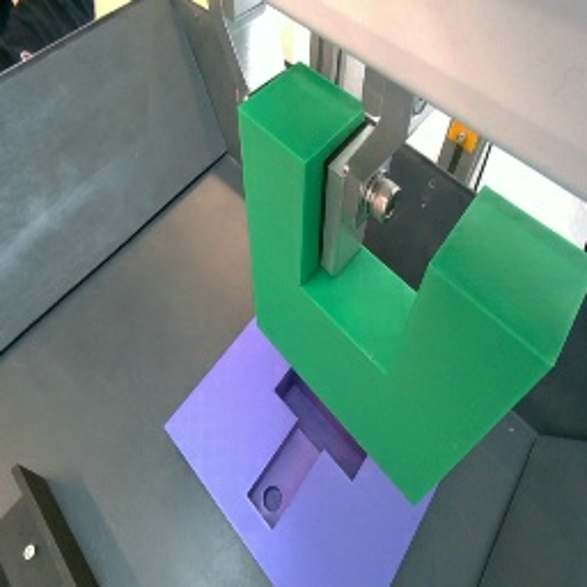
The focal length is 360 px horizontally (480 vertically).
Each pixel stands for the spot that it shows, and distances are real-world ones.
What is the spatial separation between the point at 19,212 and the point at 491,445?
62.1 centimetres

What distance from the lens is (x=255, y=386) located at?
15.06 inches

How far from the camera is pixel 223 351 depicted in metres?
0.458

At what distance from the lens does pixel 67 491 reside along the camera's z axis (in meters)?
0.388

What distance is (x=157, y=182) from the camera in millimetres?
548

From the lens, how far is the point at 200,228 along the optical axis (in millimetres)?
542

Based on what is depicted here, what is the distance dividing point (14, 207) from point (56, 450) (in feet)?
0.787

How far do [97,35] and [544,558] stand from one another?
0.706 meters

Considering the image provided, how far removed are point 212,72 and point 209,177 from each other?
0.394ft

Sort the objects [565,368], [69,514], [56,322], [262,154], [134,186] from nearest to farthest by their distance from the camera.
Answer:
1. [262,154]
2. [565,368]
3. [69,514]
4. [56,322]
5. [134,186]

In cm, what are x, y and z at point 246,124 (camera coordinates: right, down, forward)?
(-1.4, -4.2, 12.0)

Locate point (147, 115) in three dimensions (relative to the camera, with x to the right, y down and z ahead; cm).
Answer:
(-21.0, -20.2, 53.8)

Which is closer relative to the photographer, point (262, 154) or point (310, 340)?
point (262, 154)

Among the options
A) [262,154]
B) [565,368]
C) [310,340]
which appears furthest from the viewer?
[565,368]

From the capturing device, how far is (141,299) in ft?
1.605

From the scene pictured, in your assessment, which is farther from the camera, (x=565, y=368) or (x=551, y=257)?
(x=565, y=368)

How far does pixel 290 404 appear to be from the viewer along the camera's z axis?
1.358ft

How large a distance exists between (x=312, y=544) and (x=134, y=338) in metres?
0.294

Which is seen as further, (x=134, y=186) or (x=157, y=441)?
(x=134, y=186)

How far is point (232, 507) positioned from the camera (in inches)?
13.07

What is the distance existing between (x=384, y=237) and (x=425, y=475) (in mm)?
371

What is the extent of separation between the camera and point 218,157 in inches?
23.65

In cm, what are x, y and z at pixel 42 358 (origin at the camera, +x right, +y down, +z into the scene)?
(-31.2, 6.3, 45.2)
